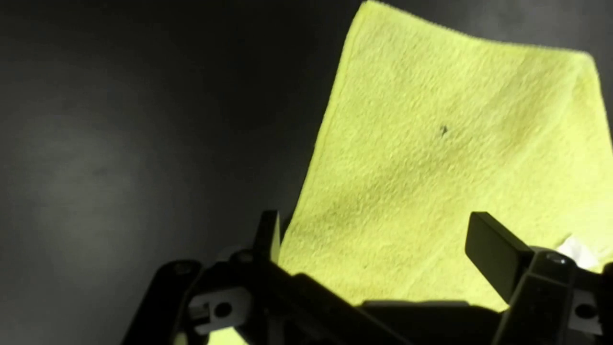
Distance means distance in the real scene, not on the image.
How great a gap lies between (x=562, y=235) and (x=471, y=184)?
0.281 ft

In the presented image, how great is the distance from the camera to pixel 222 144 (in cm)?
23.2

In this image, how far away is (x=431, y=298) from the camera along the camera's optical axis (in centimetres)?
27.5

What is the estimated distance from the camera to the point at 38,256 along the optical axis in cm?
25.4

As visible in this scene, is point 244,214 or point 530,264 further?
point 244,214

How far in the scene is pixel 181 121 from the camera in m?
0.226

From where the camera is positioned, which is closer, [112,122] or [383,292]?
[112,122]

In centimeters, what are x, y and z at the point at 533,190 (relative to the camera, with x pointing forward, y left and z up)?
(24.9, -16.0, -1.1)

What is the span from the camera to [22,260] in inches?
10.04

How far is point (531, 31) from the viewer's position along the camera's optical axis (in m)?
0.216

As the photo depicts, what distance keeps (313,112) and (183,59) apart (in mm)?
86

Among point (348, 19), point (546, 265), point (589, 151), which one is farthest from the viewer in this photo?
point (589, 151)

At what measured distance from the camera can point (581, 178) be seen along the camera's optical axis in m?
0.247

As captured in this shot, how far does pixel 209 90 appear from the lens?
0.220 m

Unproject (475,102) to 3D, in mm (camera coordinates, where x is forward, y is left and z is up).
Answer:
(229, -109, 47)

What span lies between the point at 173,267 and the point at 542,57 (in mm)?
243

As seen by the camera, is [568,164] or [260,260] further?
[568,164]

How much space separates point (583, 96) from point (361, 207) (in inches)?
6.35

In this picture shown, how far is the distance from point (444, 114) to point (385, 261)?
0.112 m

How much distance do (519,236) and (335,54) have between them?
7.43 inches

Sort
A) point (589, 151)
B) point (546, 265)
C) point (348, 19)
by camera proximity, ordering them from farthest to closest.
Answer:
point (589, 151) → point (348, 19) → point (546, 265)

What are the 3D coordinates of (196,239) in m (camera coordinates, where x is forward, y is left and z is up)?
(0.255, 0.081, -0.048)

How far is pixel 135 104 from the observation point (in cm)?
22.1
